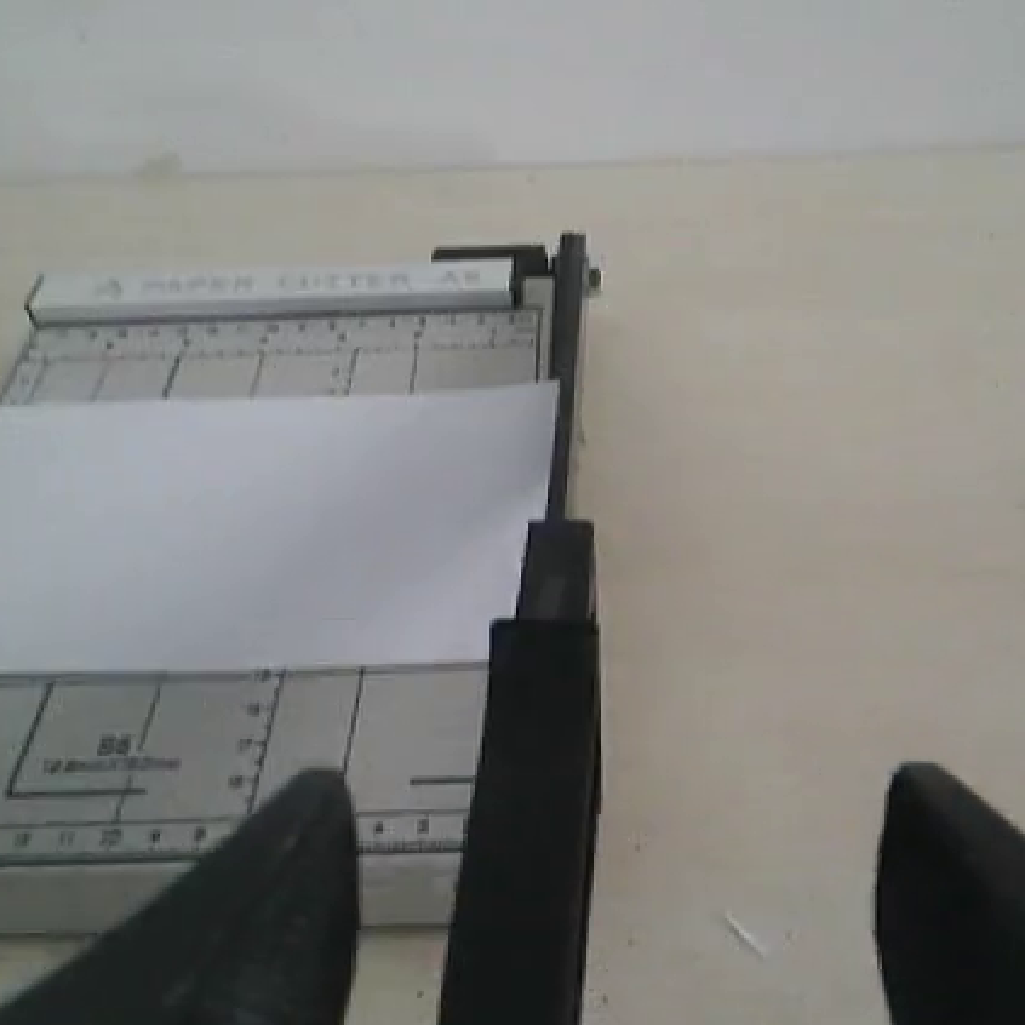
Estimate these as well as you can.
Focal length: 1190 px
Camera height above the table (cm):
27.2
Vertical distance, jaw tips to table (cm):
16.3
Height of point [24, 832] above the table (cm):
3.6
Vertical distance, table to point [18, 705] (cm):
3.6
